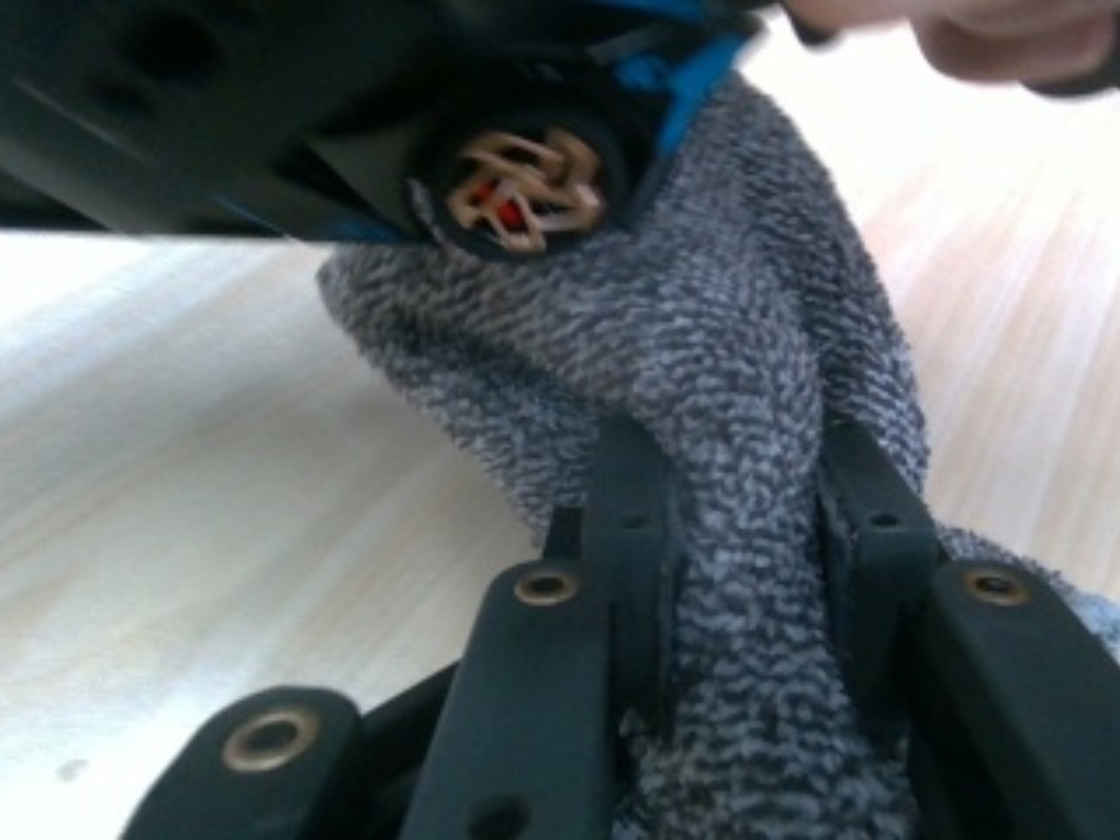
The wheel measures 2.0 centimetres across.
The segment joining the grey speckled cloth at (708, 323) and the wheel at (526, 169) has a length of 2.8 centimetres.
